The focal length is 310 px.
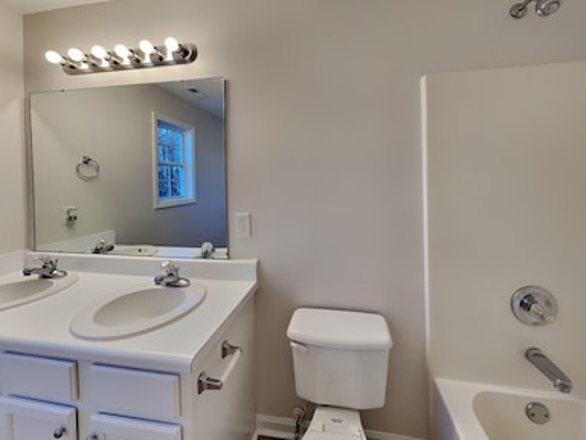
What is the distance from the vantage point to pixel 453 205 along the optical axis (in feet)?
4.14

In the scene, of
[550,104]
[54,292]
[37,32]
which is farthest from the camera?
[37,32]

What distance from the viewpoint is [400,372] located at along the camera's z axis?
1.46 meters

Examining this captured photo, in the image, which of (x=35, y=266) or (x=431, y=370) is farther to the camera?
(x=35, y=266)

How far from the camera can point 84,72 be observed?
5.52 ft

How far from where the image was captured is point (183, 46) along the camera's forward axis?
1.49 metres

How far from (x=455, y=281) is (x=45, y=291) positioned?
1804mm

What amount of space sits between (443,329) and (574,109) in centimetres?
102

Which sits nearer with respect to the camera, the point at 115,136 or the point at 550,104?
the point at 550,104

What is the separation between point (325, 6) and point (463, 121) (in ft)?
2.68

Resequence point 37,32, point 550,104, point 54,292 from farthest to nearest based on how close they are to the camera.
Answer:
point 37,32 > point 54,292 > point 550,104

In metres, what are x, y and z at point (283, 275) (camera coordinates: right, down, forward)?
(-0.04, 0.26, 1.54)

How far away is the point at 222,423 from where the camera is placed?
1190 millimetres

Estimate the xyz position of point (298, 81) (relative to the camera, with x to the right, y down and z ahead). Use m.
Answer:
(0.03, -0.66, 1.42)

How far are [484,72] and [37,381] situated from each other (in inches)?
76.3

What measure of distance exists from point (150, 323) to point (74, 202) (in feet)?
3.61

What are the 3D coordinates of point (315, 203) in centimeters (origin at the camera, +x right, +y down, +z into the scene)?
(11, -9, 146)

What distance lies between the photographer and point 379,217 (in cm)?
141

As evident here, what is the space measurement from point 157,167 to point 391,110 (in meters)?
1.21

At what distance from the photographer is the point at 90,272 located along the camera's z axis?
1.72 metres

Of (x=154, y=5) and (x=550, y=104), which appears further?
(x=154, y=5)

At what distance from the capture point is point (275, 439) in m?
1.59

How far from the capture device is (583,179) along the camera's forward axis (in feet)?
3.77
